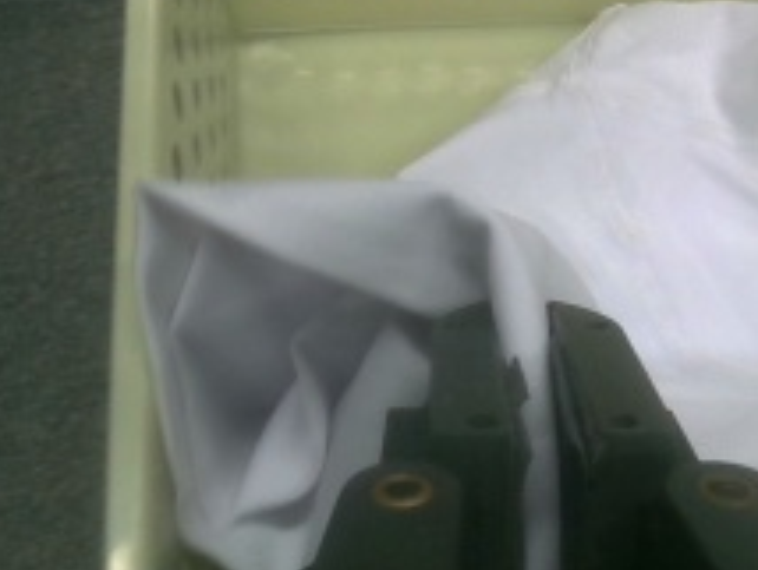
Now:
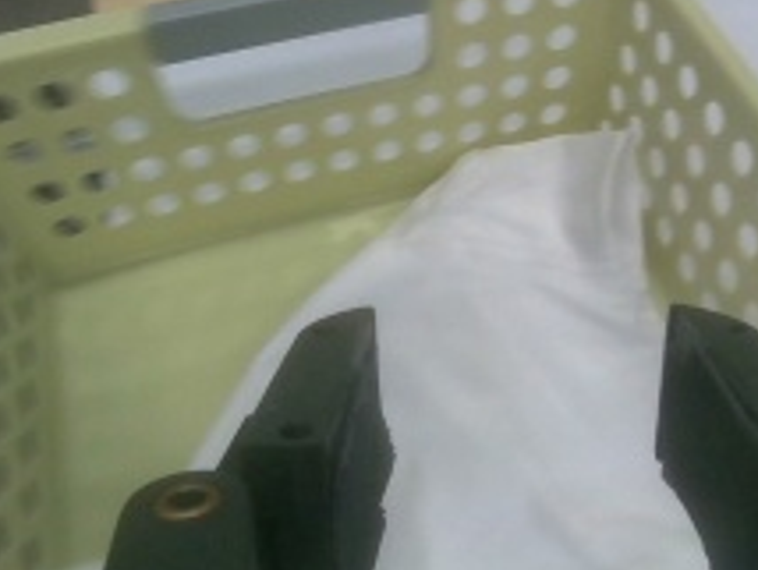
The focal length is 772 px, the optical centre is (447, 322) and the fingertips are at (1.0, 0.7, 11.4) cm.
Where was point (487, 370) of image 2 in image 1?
[635, 236]
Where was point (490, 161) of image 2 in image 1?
[649, 17]
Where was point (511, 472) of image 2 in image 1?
[662, 343]
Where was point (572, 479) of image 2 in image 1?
[725, 359]
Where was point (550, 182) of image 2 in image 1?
[711, 50]
